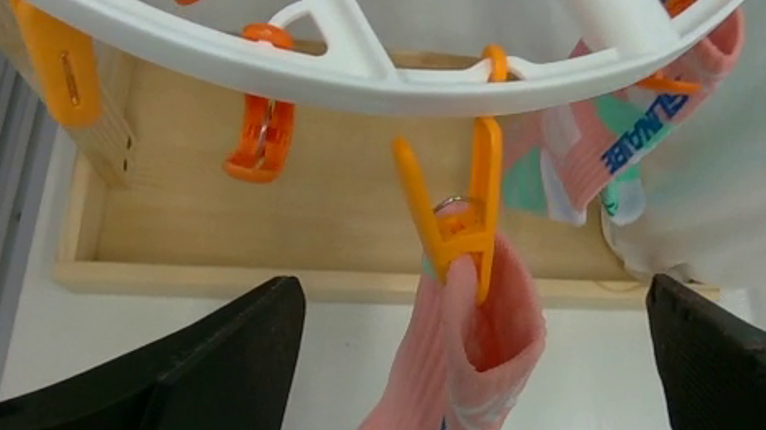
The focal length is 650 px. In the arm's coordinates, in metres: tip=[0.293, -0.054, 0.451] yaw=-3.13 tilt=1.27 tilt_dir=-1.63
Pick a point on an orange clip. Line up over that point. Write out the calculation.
Orange clip: pixel (462, 216)
Going straight down, the gripper lands at: (457, 306)
Offset right in the picture ≈ 0.000 m
Offset up in the picture ≈ 0.022 m
Picture right, in the arm's axes = (cos(yaw), sin(yaw)) = (cos(-3.13), sin(-3.13)) = (-1.000, -0.012)
Picture up, in the arm's axes = (-sin(yaw), cos(yaw)) = (0.012, -1.000)
Move = offset right · picture right + offset up · picture up = 0.000 · (-1.000, -0.012) + 0.022 · (0.012, -1.000) = (0.000, -0.022) m
New position = tip + move = (0.293, -0.054) + (0.000, -0.022) = (0.293, -0.076) m
Distance to move = √(0.000² + (-0.022)²) = 0.022 m
Lined up to begin with (within 0.02 m)? 0.022 ≥ 0.02, so no
